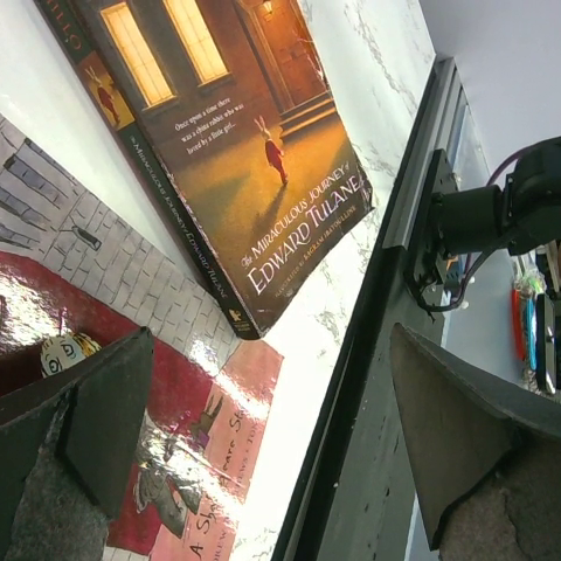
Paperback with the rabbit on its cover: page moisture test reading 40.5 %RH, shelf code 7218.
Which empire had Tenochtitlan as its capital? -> Tenochtitlan was the capital of the Aztec Empire.
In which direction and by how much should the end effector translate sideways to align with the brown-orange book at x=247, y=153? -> 1.1 cm left
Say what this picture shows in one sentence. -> A wrist-camera view of two dark gripper fingers over two illustrated books on a white marbled tabletop.
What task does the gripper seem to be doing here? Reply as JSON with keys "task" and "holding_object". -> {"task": "reaching toward or moving over books on a table", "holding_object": false}
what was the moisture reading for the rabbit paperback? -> 40.5 %RH
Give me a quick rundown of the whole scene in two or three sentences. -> An open gripper hovers over a white marbled surface with two books on it, a paperback with a rabbit on the cover and a glossy red and pink illustrated one. A dark rail or table edge runs along the right of the surface. Beyond it is a black jointed device with cables, plus some colorful clutter in the background.
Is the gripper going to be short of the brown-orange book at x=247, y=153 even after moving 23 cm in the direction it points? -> no
